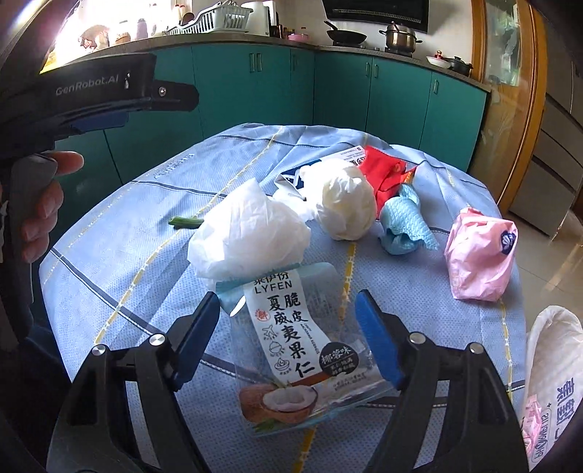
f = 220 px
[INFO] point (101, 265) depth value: 164 mm
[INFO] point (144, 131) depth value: 528 mm
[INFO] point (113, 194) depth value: 258 mm
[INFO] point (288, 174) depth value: 227 mm
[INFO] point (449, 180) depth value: 277 mm
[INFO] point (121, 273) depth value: 159 mm
